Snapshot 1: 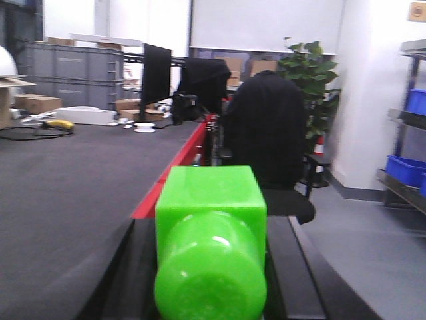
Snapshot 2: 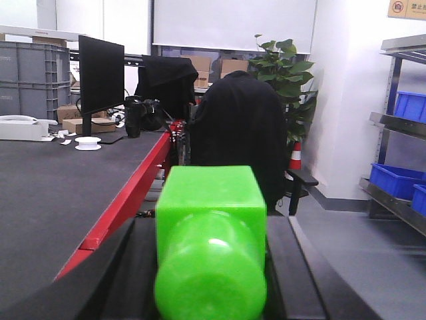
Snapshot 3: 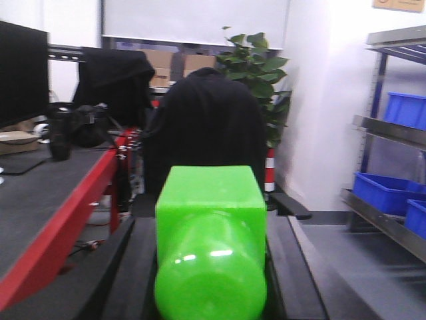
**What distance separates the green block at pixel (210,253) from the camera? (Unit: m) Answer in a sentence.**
It's about 0.08 m away.

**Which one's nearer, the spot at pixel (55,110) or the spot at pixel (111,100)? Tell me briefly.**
the spot at pixel (55,110)

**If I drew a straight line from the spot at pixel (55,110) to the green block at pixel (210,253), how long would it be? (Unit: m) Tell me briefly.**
About 1.28 m.

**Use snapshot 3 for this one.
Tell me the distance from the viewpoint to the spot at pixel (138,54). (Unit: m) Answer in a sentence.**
It's roughly 1.73 m from the lens.

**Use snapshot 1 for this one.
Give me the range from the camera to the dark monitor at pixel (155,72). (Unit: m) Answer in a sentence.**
It's roughly 1.85 m from the lens.

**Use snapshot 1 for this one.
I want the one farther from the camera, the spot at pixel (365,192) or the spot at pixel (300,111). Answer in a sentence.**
The spot at pixel (365,192) is deeper.

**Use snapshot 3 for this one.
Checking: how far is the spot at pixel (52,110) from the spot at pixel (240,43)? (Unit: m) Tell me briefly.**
About 1.74 m, straight-line.

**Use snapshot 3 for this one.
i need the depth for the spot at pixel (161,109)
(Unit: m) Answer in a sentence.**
Its depth is about 1.37 m.

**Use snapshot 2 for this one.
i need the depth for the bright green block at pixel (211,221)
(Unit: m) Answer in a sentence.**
It's 0.09 m away.

